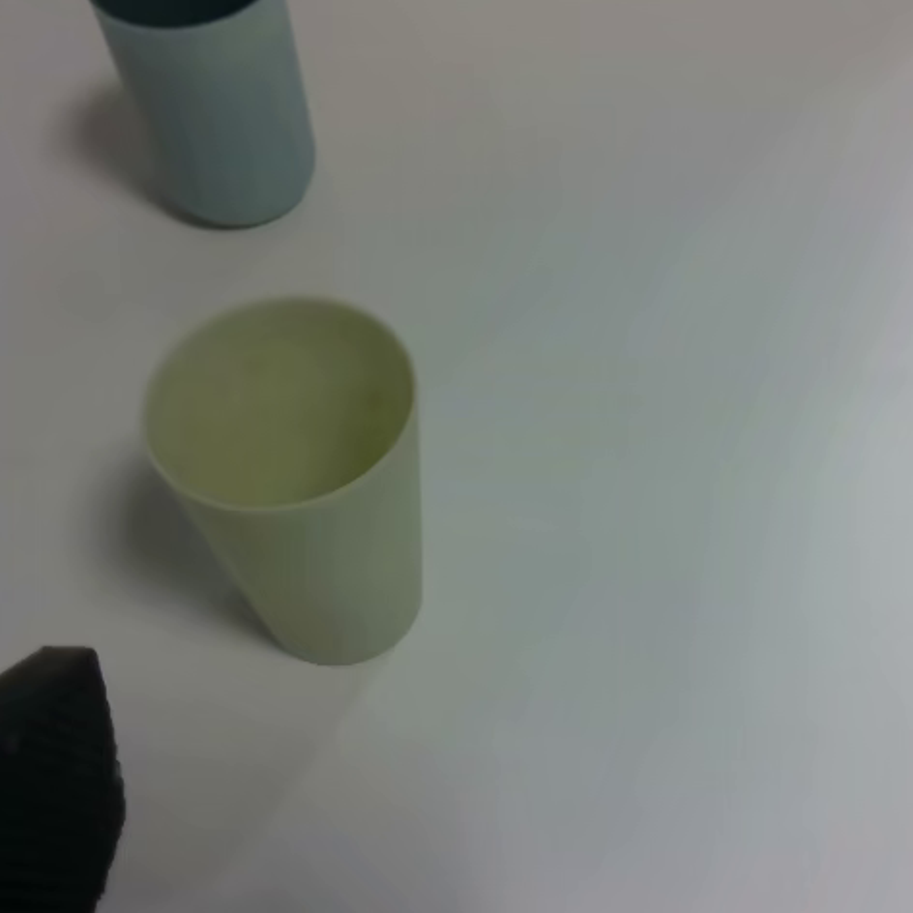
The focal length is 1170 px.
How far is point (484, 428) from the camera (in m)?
0.461
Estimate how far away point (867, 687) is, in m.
0.406
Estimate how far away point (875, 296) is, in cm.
51.3
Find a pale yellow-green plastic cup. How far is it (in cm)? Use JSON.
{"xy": [281, 411], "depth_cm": 36.7}
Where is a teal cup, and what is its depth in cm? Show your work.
Position in the image: (204, 53)
Edges: (140, 111), (299, 79)
Span in pixels = √((299 − 140)² + (111 − 79)²) = 162 px
Real span ≈ 6.2 cm
Depth = focal length × real span / span in pixels = 1170 × 6.2 / 162 = 44.8 cm
